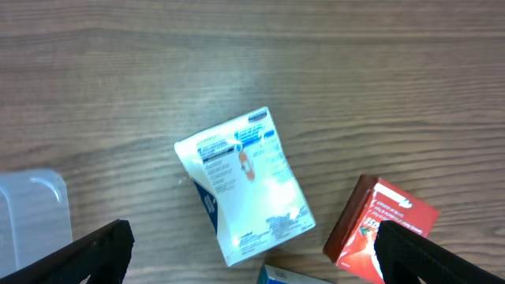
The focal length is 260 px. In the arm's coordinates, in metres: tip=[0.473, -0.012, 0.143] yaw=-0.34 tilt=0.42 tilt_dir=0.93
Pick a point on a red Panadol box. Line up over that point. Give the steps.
Red Panadol box: pixel (379, 202)
Where the gripper would land: (232, 181)
Offset right in the image ≈ 0.131 m
Offset up in the image ≈ -0.022 m
Image right, in the arm's axes = (cos(yaw), sin(yaw)) = (cos(-0.34), sin(-0.34)) = (0.943, -0.333)
Image up, in the arm's axes = (-sin(yaw), cos(yaw)) = (0.333, 0.943)
Move = offset right * image right + offset up * image up = 0.131 * (0.943, -0.333) + (-0.022) * (0.333, 0.943) = (0.116, -0.064) m
Target = tip + move = (0.473, -0.012) + (0.116, -0.064) = (0.589, -0.076) m
Distance to move = sqrt(0.116^2 + (-0.064)^2) = 0.132 m
Lined up before moving (within 0.02 m)? 0.132 >= 0.02, so no
